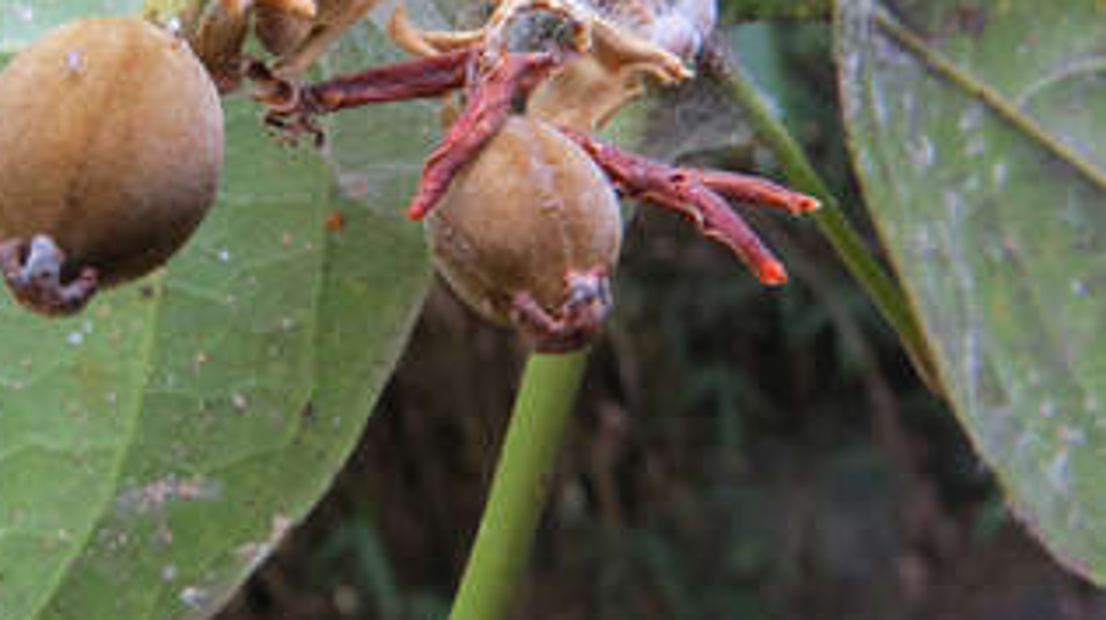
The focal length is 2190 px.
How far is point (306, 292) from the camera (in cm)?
14.7
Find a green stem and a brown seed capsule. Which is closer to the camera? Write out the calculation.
Green stem: pixel (831, 215), depth ≈ 13.8 cm
Brown seed capsule: pixel (96, 159), depth ≈ 11.0 cm
Compare the depths: 11.0 < 13.8
Closer to the camera: brown seed capsule
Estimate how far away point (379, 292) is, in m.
0.15
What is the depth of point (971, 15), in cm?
16.2
